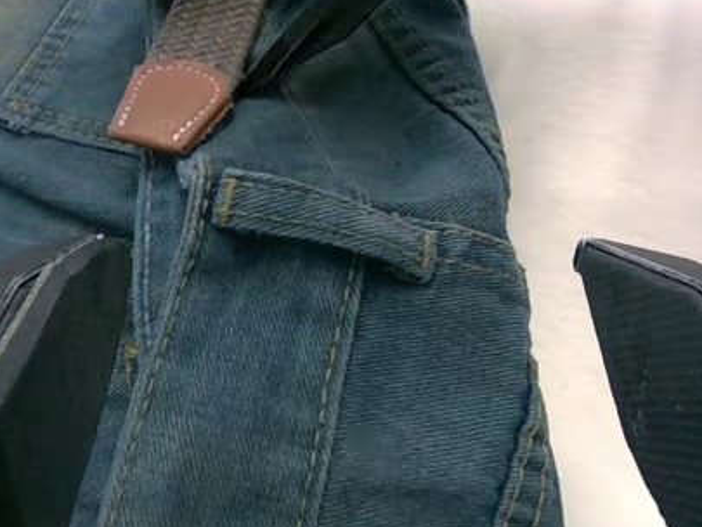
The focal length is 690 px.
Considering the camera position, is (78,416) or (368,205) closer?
(78,416)

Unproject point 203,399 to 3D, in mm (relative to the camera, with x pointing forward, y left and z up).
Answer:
(150, 33, -30)

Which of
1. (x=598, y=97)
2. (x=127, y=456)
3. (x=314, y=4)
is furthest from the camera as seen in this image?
(x=598, y=97)

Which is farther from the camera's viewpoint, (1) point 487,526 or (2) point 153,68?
(2) point 153,68

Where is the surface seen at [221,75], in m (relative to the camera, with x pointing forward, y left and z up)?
(0.199, 0.039, 0.056)

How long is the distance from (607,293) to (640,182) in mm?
151

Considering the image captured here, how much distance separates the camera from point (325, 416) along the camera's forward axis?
0.154 meters

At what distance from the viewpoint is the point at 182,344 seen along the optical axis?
0.510 feet

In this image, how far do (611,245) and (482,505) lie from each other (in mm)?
74

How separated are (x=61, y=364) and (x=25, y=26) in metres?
0.192

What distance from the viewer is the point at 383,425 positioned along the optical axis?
0.156 metres

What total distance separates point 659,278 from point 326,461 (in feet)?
0.290

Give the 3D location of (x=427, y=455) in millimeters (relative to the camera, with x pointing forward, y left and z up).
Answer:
(153, -17, -42)

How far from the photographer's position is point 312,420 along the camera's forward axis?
153mm

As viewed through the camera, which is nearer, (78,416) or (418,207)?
(78,416)

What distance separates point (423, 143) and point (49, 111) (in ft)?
0.374

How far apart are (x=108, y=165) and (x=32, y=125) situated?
3.0cm

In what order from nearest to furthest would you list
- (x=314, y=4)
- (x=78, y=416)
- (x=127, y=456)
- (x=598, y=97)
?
(x=78, y=416), (x=127, y=456), (x=314, y=4), (x=598, y=97)

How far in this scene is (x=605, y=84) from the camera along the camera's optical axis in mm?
257

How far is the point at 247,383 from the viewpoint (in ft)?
0.504

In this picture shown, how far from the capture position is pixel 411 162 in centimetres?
19.2

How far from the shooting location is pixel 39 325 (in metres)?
0.068

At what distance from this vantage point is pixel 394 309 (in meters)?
0.169
